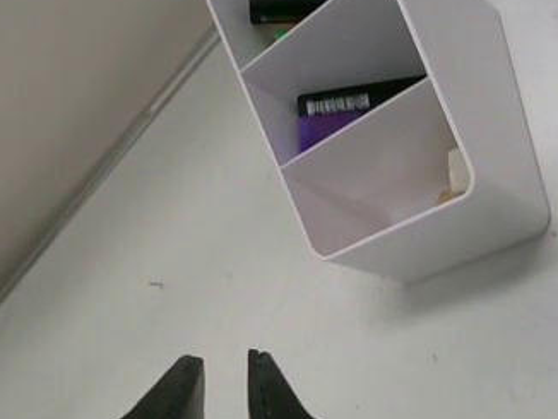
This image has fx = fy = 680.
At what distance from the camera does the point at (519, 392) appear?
Maybe 319 mm.
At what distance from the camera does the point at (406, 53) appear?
Maybe 352 mm.
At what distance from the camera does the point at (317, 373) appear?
Maybe 415 mm.
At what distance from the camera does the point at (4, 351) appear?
Maybe 786 mm.
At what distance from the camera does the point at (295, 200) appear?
Maybe 346 mm.
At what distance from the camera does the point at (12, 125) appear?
Maybe 669 mm.
